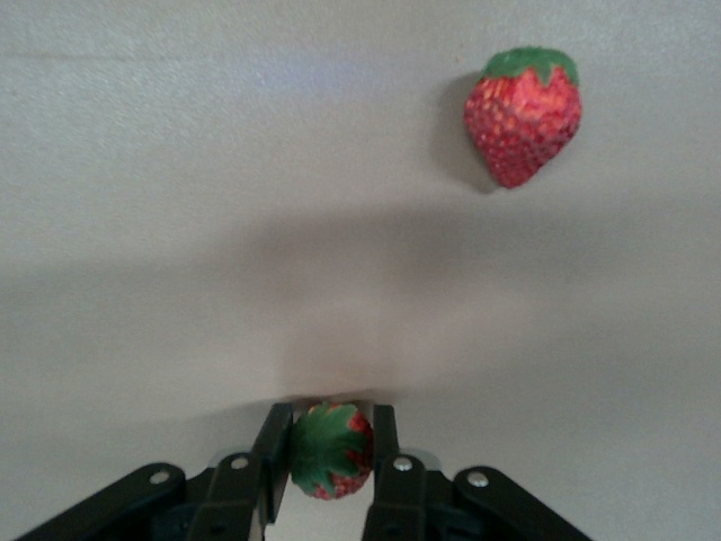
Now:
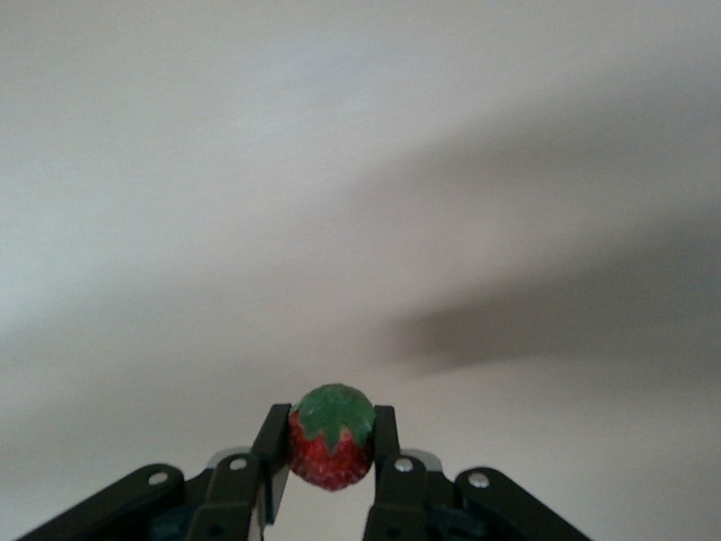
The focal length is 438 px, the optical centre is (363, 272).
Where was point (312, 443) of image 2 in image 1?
moved
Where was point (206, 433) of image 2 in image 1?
out of view
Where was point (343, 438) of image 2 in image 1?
moved
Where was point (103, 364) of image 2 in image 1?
out of view
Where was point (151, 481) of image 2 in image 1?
on the gripper
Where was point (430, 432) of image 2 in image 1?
out of view
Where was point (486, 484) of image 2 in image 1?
on the gripper
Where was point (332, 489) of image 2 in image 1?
moved
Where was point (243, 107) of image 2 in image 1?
out of view
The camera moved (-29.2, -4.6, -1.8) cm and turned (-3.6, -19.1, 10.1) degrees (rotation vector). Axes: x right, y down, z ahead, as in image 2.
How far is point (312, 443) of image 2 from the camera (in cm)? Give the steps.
In image 1: it moved, so can't triangulate
Depth ≈ 12.4 cm
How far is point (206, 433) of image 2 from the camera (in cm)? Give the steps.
In image 1: out of view, so can't triangulate
Depth ≈ 29.0 cm
